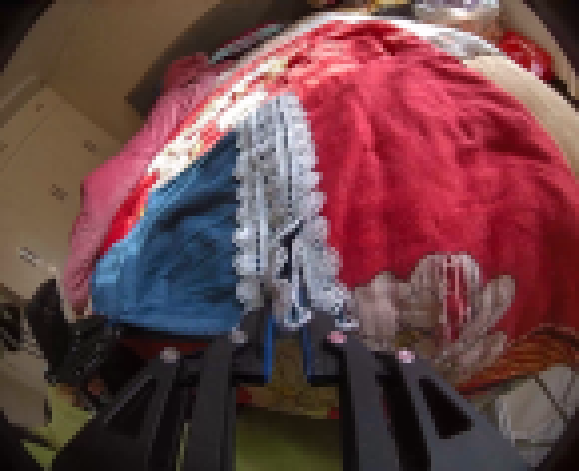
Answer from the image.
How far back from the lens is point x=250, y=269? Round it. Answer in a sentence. Point x=250, y=269 sits about 14 centimeters away.
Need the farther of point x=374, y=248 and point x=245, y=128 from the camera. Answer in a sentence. That would be point x=245, y=128.
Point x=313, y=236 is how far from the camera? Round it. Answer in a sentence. That's 12 centimeters.
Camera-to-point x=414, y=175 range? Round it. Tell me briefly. 11 centimeters or so.
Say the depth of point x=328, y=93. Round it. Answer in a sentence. It's 19 centimeters away.
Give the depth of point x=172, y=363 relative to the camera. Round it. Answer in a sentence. I'd estimate 6 centimeters.
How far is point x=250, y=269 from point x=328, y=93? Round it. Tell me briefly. roughly 19 centimeters
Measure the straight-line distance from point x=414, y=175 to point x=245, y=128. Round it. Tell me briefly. About 15 centimeters, straight-line.
